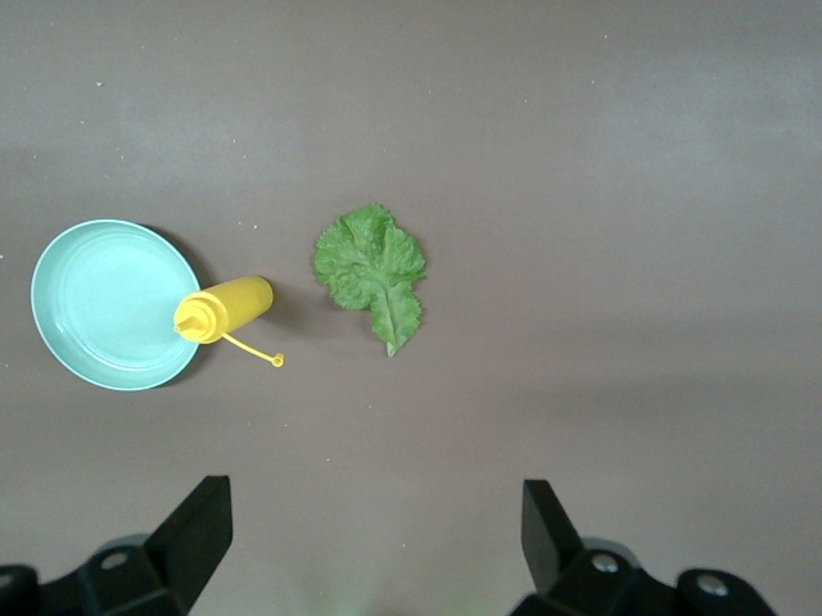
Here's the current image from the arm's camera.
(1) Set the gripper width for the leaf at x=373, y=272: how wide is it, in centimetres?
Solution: around 14.6cm
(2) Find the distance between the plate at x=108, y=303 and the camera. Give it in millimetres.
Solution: around 579mm
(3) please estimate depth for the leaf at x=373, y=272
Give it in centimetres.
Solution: around 55.7cm
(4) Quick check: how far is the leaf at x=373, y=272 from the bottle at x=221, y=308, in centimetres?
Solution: around 17.6cm
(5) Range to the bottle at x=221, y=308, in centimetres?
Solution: around 44.1cm
